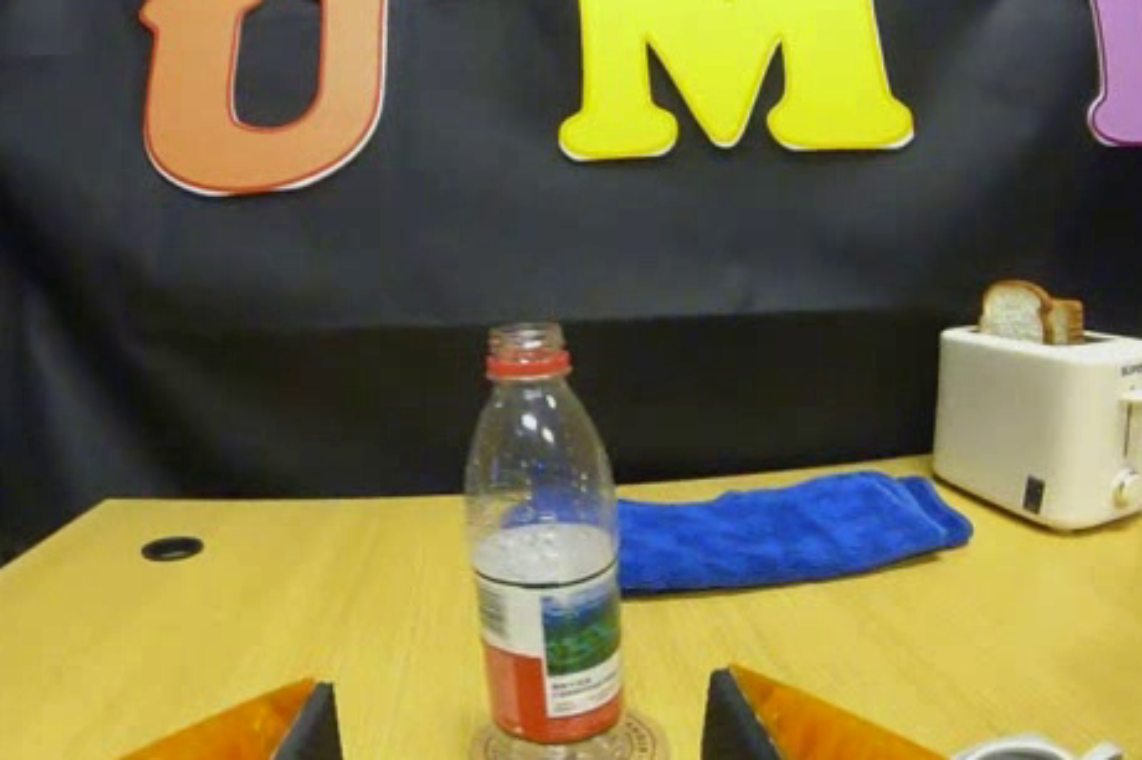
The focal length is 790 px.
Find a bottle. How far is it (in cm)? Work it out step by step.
Position in the image: (532, 480)
Opposite edges: (472, 560), (615, 551)
Apparent span = √((615 − 472)² + (560 − 551)²) = 143 px
Real span ≈ 5.2 cm
Depth = focal length × real span ÷ apparent span = 790 × 5.2 ÷ 143 = 28.7 cm
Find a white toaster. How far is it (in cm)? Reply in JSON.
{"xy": [1041, 406], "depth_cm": 50.6}
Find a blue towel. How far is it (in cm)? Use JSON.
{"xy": [842, 525], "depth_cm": 51.4}
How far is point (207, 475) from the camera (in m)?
0.742
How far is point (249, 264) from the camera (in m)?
0.693
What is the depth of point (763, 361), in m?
0.691
